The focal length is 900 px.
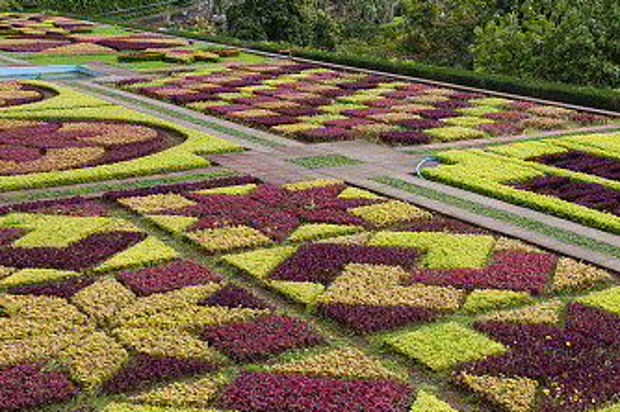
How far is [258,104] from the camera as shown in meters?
19.3

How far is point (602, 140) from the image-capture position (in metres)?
15.4

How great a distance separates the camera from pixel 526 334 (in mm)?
7297

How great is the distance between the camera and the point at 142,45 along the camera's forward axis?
30319 millimetres

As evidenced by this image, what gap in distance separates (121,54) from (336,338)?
2142cm

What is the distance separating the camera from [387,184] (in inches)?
497

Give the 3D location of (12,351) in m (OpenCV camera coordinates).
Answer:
(-2.19, 1.08, 7.26)

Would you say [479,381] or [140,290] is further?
[140,290]

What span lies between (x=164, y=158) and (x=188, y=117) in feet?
14.8

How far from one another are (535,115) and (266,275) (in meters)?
10.6

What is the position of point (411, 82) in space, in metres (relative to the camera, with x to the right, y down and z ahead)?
(2.59, -3.16, 22.89)

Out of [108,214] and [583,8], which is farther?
[583,8]

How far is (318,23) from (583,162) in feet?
63.3

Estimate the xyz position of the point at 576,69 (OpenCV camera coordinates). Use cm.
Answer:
(644, -332, 2117)

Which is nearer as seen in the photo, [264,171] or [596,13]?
[264,171]

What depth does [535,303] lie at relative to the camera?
26.8ft

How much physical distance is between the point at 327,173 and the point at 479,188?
2.42 metres

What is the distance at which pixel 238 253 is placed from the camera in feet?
31.8

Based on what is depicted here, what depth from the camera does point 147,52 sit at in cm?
2779

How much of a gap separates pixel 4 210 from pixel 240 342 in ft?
17.0

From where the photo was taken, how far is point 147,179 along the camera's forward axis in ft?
43.8

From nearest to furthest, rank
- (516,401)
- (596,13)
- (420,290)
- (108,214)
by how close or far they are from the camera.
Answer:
(516,401) → (420,290) → (108,214) → (596,13)

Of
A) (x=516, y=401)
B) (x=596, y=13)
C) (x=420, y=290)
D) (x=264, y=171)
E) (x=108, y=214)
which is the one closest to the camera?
(x=516, y=401)
